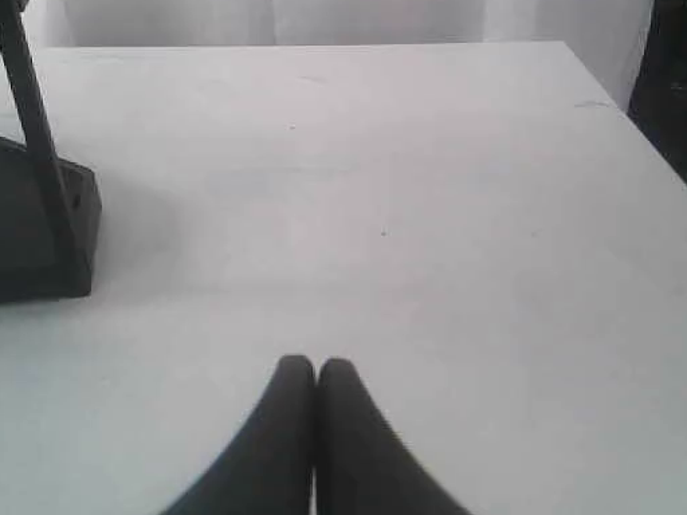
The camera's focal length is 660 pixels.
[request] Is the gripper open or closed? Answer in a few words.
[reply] It looks closed.
[request] Camera distance of the table at (424, 177)? No need to be exact. Use a full sentence.
[reply] Along the camera's viewing axis, the table at (424, 177) is 47 centimetres out.
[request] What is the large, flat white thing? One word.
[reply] Table
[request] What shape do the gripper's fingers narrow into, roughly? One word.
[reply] Triangle
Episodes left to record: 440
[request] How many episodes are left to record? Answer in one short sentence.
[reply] There are 440 episodes left to record.
